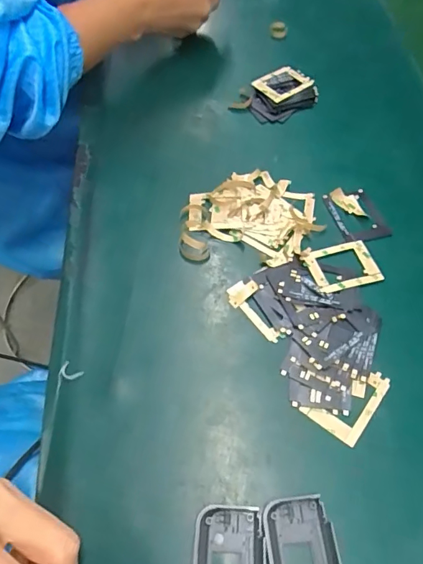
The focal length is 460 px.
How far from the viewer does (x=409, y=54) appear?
51.1 cm

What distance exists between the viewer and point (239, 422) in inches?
11.63

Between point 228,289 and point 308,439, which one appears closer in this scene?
point 308,439

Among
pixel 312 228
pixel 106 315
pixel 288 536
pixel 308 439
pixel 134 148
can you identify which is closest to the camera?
pixel 288 536

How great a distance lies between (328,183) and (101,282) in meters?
0.22

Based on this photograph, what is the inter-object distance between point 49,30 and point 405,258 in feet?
1.12

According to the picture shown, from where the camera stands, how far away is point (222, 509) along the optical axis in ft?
0.86

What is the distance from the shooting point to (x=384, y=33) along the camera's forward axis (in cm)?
53.9

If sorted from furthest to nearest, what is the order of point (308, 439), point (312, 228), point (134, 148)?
1. point (134, 148)
2. point (312, 228)
3. point (308, 439)

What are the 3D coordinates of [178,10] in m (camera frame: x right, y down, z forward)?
(-0.032, -0.265, 0.453)

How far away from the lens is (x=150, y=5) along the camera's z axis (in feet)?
1.45

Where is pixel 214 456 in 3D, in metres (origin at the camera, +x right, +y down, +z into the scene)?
(0.002, 0.108, 0.284)

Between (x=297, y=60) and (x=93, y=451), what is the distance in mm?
440

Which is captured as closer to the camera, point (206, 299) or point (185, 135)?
point (206, 299)

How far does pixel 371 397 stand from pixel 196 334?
126 mm

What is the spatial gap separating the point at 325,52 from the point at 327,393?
15.61 inches

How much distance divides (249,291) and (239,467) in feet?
0.41

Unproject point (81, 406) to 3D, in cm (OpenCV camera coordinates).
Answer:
(-8.4, 8.0, 29.6)

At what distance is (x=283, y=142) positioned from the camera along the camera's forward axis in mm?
443

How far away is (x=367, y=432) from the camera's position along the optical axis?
0.29 metres

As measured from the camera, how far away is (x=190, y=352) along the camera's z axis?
0.32m

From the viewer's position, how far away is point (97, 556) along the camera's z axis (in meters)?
0.26

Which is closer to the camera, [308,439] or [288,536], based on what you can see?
[288,536]
